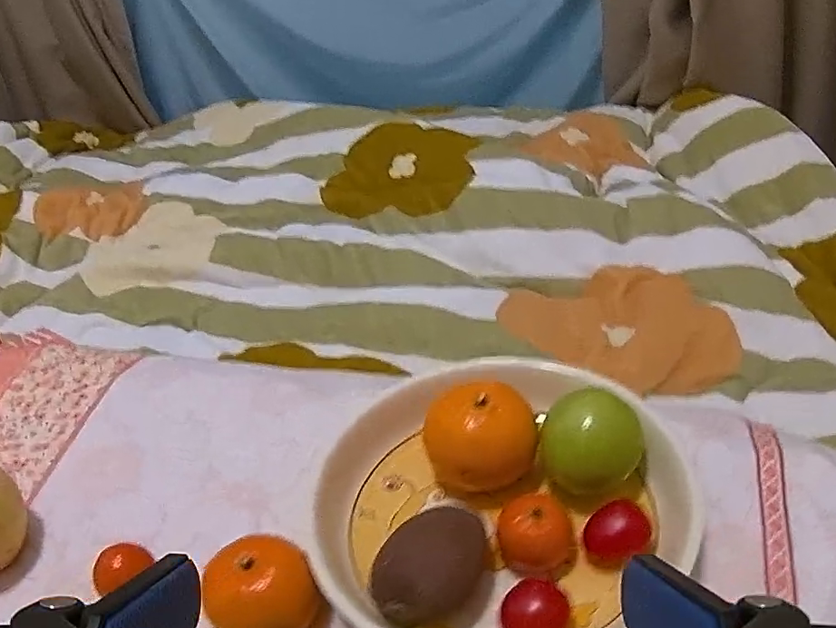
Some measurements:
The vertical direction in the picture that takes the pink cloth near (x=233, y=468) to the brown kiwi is down.
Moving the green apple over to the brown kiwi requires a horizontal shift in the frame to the left.
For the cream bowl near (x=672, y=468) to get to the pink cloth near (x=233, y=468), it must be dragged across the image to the left.
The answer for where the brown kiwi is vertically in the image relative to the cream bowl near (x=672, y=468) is down.
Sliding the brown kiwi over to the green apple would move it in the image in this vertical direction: up.
